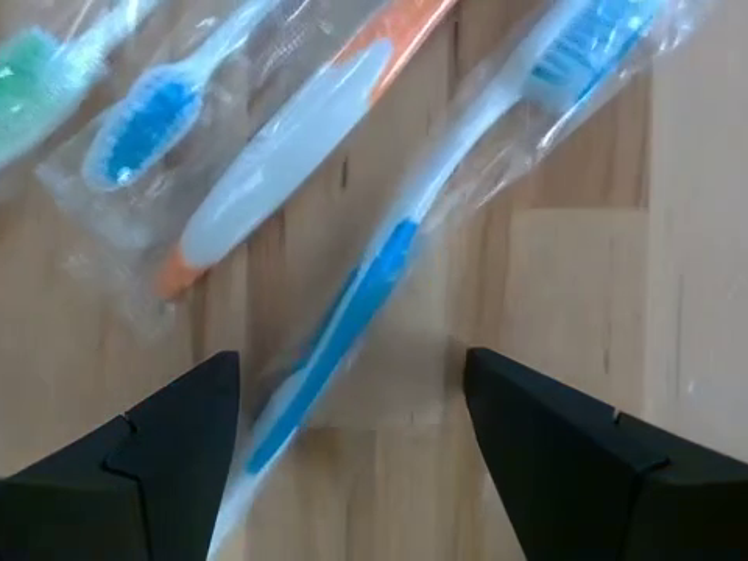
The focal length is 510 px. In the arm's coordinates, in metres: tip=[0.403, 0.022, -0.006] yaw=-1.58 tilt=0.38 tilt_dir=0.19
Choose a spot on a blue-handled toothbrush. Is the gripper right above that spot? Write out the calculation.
Blue-handled toothbrush: at (342, 337)
Spot straight below the gripper: (362, 365)
Error right in the picture ≈ -0.004 m
Error up in the picture ≈ 0.006 m
Picture right, in the arm's axes = (cos(yaw), sin(yaw)) = (cos(-1.58), sin(-1.58)) = (-0.009, -1.000)
Picture up, in the arm's axes = (-sin(yaw), cos(yaw)) = (1.000, -0.009)
Move = error right × picture right + error up × picture up = -0.004 × (-0.009, -1.000) + 0.006 × (1.000, -0.009) = (0.006, 0.004) m
Target = tip + move = (0.403, 0.022) + (0.006, 0.004) = (0.409, 0.026) m
Length of the move = √(0.006² + 0.004²) = 0.007 m
Lined up (within 0.02 m)? 0.007 < 0.02, so yes
